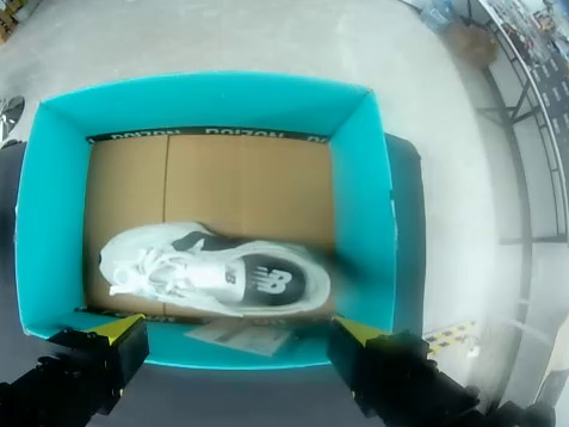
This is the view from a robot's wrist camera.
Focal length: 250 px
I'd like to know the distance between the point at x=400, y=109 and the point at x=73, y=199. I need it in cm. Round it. About 61 cm apart.
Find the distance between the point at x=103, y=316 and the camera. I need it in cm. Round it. Depth: 27 cm.
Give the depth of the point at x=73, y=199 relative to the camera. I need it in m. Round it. Roughly 0.27 m from the viewpoint.
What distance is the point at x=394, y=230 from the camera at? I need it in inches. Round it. That's 9 in.
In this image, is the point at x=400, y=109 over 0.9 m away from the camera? no
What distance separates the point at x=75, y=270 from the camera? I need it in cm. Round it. Close to 27 cm.
